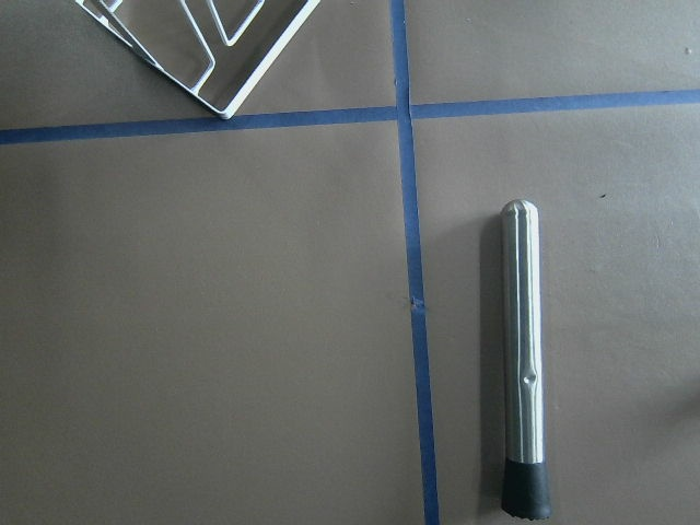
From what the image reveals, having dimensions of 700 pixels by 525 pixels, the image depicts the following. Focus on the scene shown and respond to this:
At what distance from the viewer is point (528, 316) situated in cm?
33.9

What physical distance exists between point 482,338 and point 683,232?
0.532 feet

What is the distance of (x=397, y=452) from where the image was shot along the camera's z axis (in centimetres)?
35.3

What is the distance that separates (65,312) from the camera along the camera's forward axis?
347 millimetres

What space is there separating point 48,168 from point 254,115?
0.477 feet

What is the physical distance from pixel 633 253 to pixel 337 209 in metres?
0.212

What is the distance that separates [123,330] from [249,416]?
0.343 feet

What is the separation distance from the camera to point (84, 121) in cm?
34.9

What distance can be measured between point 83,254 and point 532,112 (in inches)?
12.86

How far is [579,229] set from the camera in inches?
14.11

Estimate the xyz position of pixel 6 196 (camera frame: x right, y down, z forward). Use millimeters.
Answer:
(-236, -47, 347)

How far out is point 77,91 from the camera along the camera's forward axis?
0.349 m

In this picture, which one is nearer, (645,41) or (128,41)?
(128,41)

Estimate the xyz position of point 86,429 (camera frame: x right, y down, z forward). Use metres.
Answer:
(-0.180, 0.112, 0.346)

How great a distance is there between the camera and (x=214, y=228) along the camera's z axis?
13.81 inches

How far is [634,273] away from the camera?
0.359m

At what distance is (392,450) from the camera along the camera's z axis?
0.352m

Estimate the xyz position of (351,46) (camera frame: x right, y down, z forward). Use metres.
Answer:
(0.001, -0.153, 0.355)

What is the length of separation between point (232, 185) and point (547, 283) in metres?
0.230
